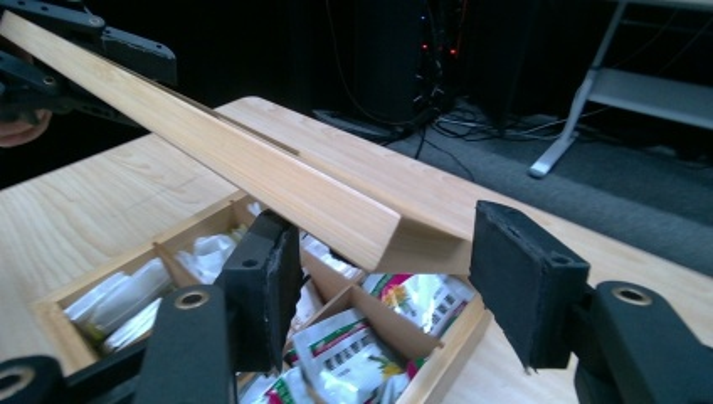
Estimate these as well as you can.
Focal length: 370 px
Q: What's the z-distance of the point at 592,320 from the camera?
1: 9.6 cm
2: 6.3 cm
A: 2
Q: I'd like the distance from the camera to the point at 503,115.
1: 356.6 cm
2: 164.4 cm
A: 2
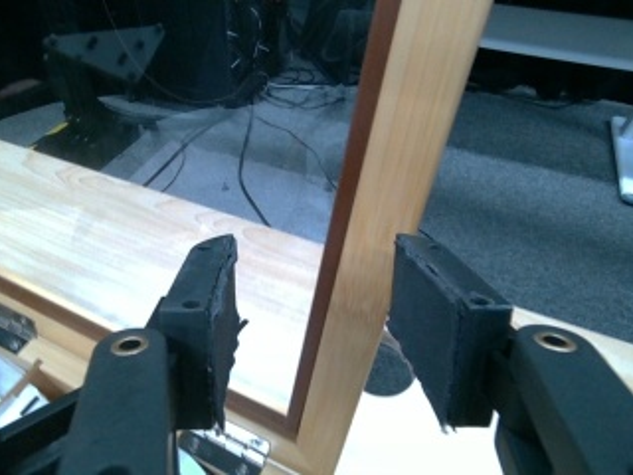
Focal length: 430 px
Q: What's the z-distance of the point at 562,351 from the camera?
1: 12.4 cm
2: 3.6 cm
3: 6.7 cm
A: 3
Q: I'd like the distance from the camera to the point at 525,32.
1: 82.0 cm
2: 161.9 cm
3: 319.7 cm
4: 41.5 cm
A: 2
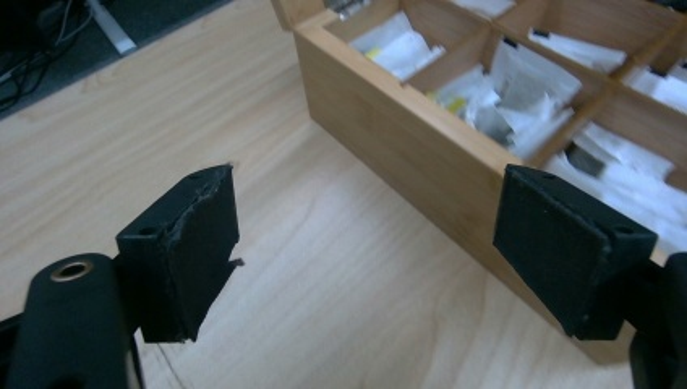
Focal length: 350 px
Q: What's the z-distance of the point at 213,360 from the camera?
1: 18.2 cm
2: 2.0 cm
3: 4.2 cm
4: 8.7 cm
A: 1
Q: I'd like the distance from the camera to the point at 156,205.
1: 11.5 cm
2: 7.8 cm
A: 2
